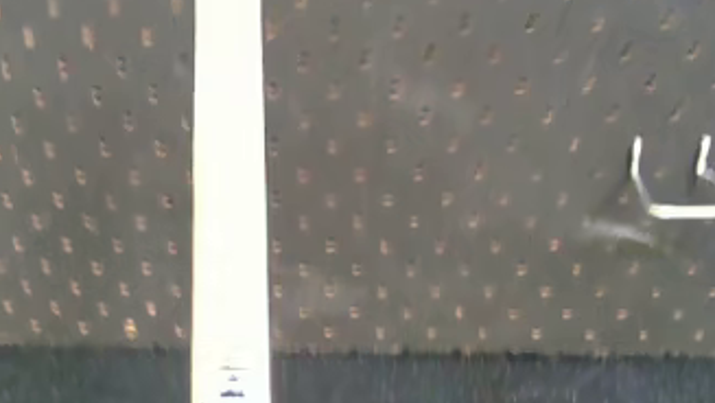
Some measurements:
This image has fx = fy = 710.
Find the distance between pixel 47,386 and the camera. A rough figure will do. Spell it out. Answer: Three hundred forty-three millimetres.
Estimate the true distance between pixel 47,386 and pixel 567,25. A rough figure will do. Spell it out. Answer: Two hundred ninety-five millimetres.
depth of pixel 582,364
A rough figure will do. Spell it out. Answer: Three hundred eighty-three millimetres.
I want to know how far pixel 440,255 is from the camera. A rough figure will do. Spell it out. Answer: Three hundred fifty-one millimetres.
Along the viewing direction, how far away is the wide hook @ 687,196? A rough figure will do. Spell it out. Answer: Three hundred forty-four millimetres.
